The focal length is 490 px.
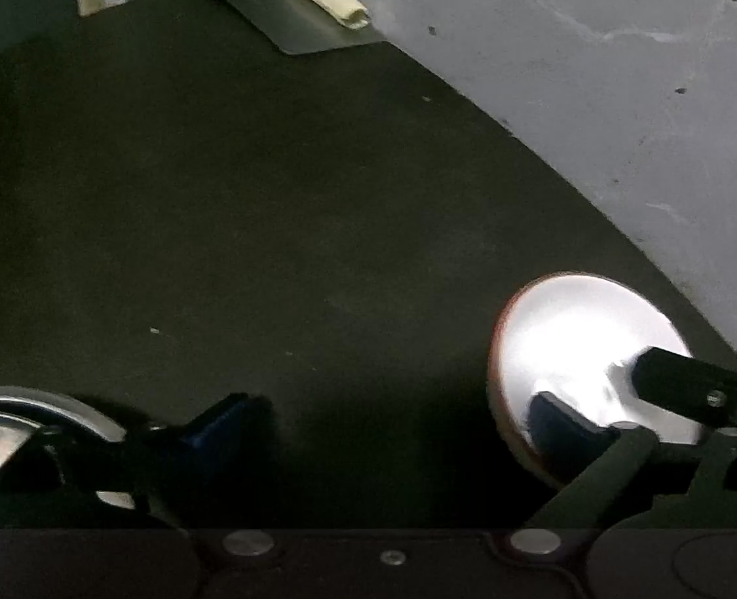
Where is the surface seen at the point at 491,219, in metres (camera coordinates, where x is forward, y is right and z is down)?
(0.240, 0.062, -0.040)

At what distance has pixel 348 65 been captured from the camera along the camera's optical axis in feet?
0.967

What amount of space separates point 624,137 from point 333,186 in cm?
15.4

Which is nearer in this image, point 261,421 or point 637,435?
point 637,435

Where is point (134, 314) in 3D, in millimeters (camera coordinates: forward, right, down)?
(186, -97, 7)

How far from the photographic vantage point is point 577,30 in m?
0.207

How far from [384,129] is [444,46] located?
80 millimetres

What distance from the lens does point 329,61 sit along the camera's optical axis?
11.57 inches

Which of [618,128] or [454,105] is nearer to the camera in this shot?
[618,128]

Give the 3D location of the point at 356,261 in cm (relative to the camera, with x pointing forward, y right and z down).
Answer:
(21.5, -0.6, -1.7)

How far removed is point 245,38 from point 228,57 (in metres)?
0.027

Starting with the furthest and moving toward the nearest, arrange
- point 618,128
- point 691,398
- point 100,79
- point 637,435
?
point 100,79, point 618,128, point 691,398, point 637,435

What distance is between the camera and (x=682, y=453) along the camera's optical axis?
3.17 inches

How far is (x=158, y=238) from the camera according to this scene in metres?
0.207

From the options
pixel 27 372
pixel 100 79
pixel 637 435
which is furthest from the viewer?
pixel 100 79

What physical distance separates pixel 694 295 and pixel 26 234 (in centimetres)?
35.5

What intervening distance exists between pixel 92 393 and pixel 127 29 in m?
0.285

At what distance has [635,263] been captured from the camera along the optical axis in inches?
9.45

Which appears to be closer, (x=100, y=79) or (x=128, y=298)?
(x=128, y=298)

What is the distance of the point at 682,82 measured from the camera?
0.579 feet

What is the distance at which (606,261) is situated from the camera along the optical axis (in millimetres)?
237

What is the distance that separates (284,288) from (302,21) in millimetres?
224

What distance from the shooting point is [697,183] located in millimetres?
198
